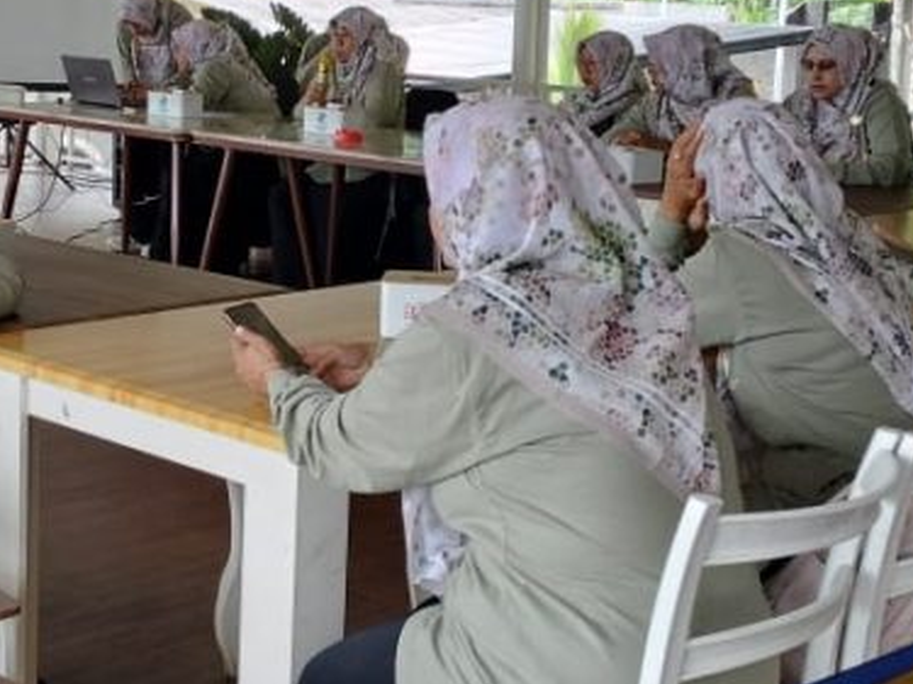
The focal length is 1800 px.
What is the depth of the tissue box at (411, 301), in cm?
264.1
